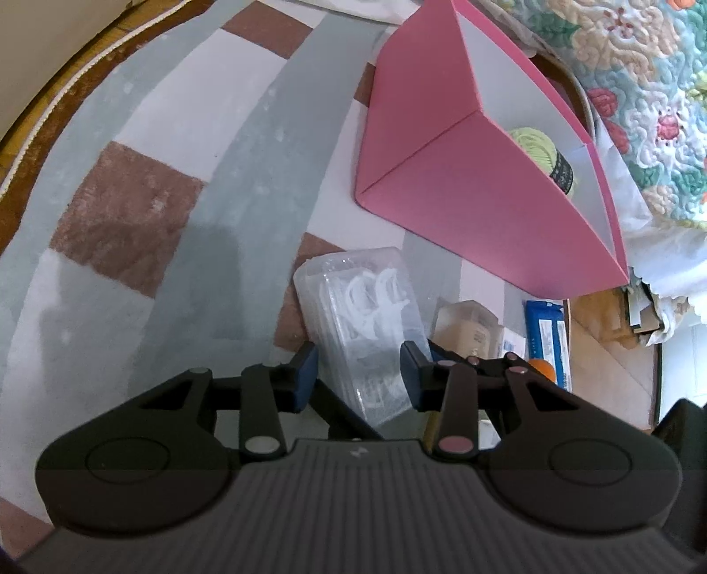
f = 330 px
Say the depth of point (x=317, y=123). (Unit: cm)
Answer:
21.6 centimeters
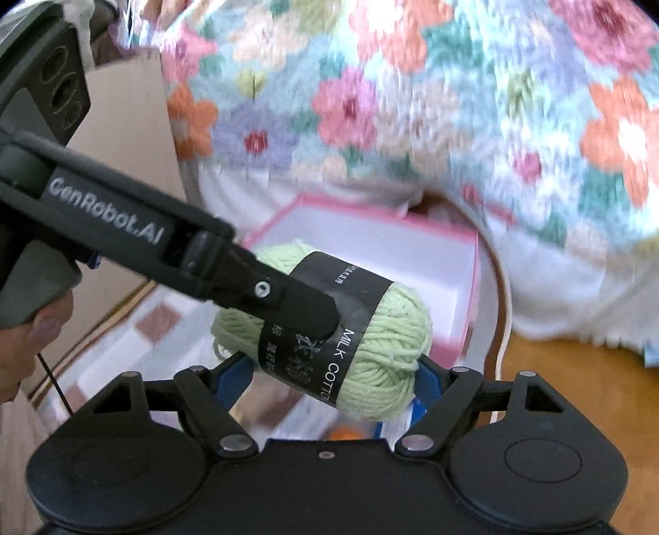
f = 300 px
Say the depth of point (x=512, y=390). (Unit: cm)
Answer:
7.2 centimeters
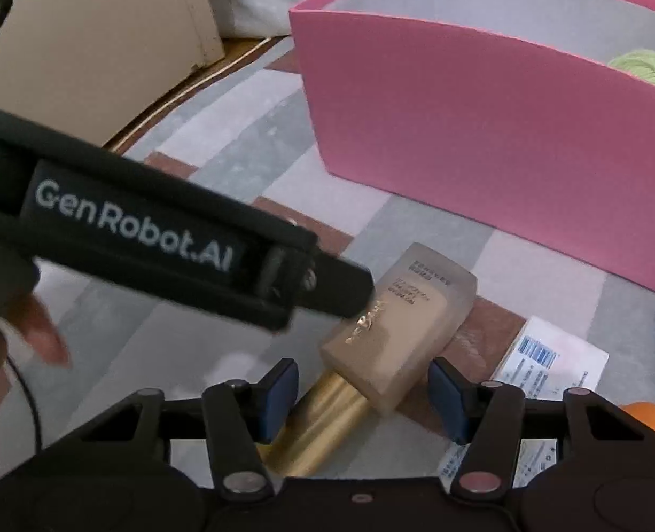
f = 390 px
Say the depth of point (x=403, y=439). (Unit: cm)
Answer:
15.1 centimeters
